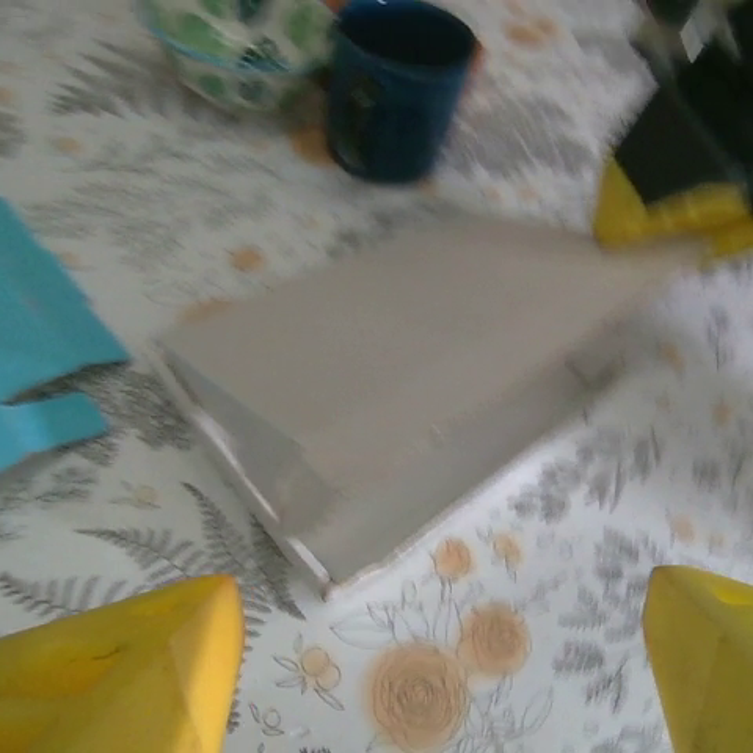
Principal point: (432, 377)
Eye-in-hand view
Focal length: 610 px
Relative to the camera, what is the 3D location of the dark blue mug? Give three values in inches along the axes x right, y down, z forward. -> (-0.7, -8.4, 15.6)
